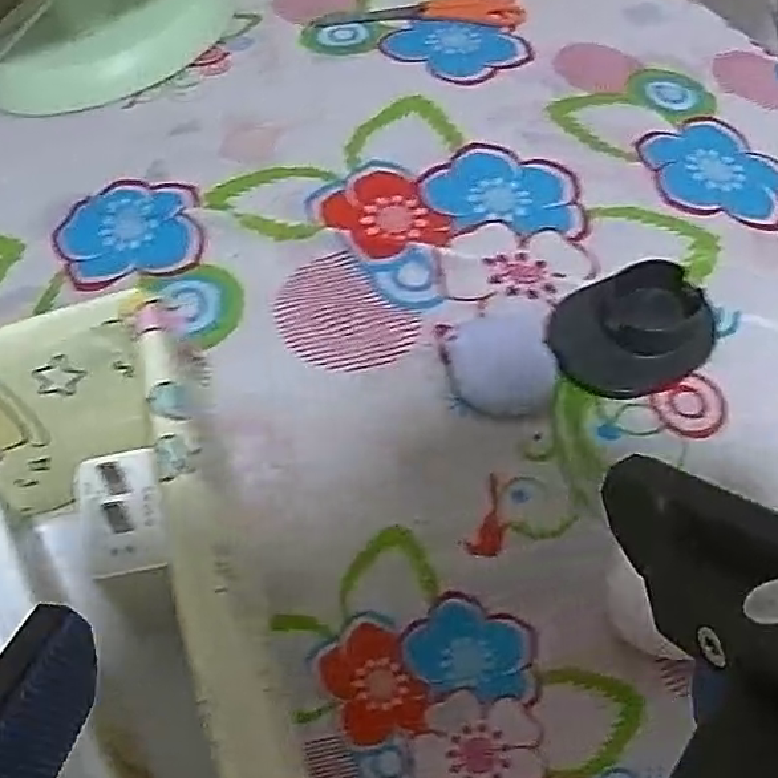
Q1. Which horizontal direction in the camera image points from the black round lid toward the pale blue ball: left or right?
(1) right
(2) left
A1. 2

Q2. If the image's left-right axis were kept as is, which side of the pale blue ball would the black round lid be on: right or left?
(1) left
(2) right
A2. 2

